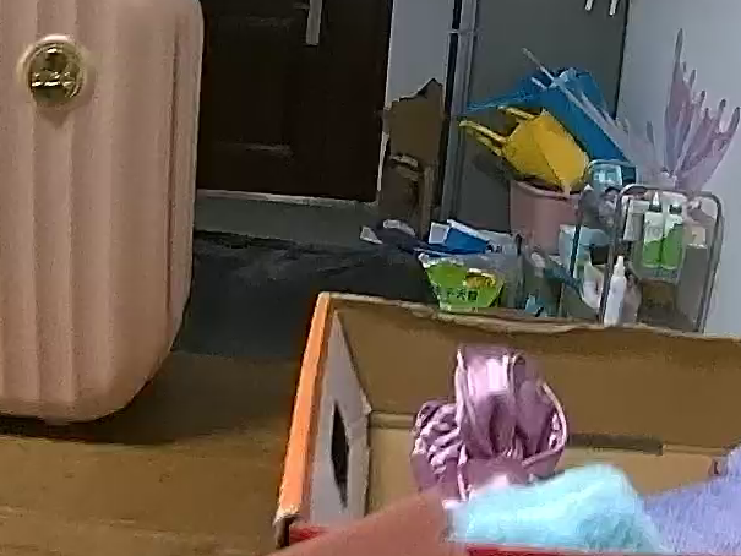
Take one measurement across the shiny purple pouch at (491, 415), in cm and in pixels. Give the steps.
Physical size ≈ 7.0 cm
Edges: (412, 436), (556, 399)
Size in pixels = √((556 − 412)² + (436 − 399)²) = 149 px
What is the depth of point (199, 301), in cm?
128.4
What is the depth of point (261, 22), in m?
4.53
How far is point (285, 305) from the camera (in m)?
1.24
